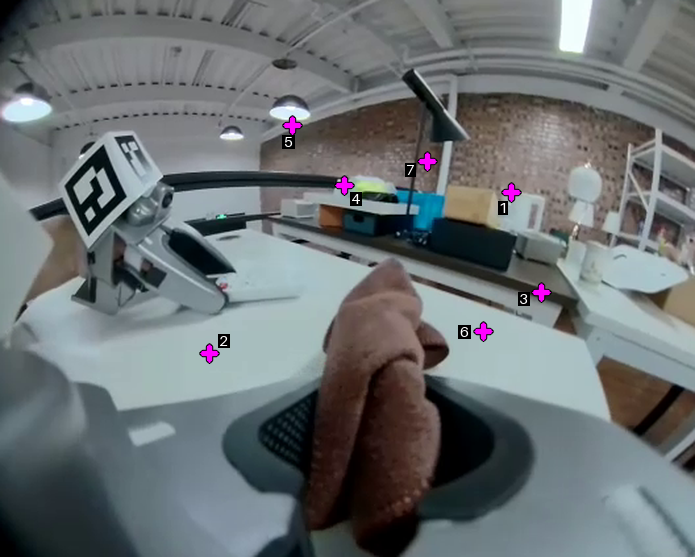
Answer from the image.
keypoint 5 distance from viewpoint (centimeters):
396
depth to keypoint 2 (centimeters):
14
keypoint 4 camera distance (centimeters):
73
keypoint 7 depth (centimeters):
228
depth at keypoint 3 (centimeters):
28
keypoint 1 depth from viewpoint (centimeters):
67
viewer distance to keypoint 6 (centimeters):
16
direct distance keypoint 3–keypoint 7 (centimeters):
264
